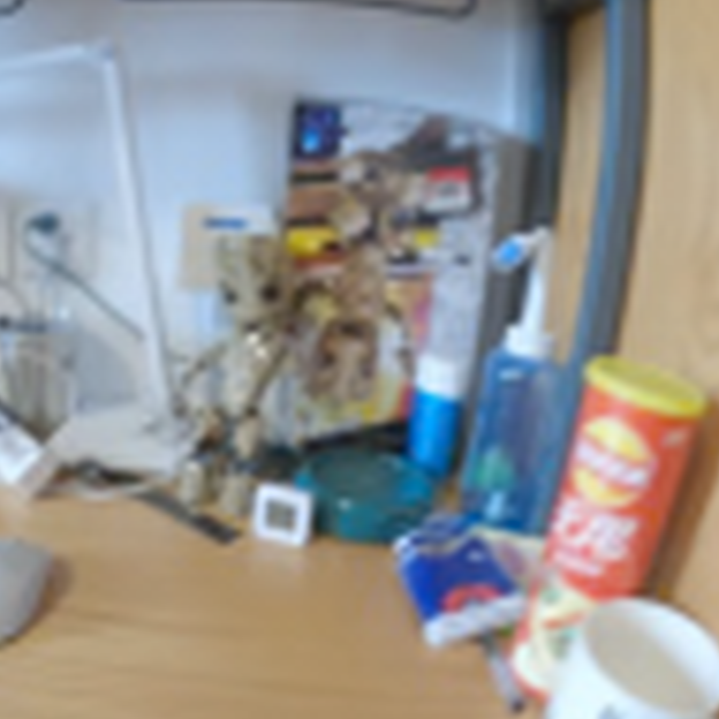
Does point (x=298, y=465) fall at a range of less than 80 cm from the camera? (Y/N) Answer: Y
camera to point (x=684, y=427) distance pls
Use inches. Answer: Roughly 12.8 in.
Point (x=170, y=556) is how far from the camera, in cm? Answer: About 48.2 cm from the camera.
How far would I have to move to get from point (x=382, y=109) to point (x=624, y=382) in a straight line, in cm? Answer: About 36.1 cm, straight-line.
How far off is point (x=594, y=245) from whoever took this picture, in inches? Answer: Point (x=594, y=245) sits about 19.5 in away.
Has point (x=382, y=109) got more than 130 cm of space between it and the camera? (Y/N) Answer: N
